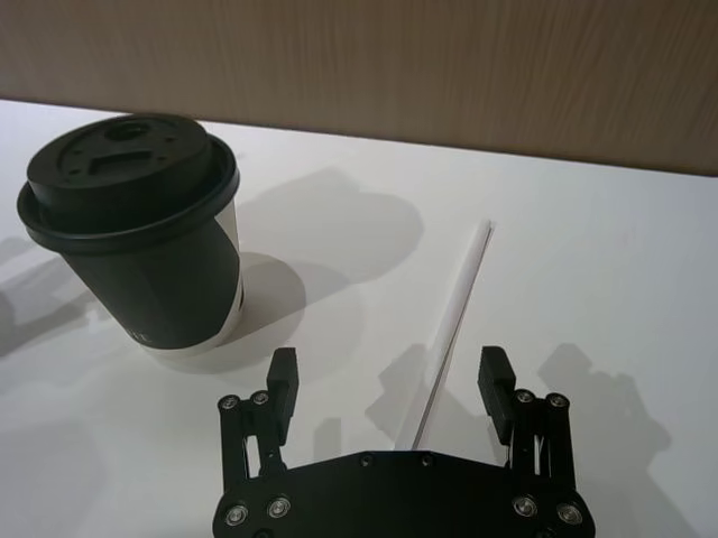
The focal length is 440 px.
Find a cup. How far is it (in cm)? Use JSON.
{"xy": [128, 195], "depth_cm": 16.5}
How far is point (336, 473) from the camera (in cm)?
11.0
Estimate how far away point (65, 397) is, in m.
0.220
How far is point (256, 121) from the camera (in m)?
0.445
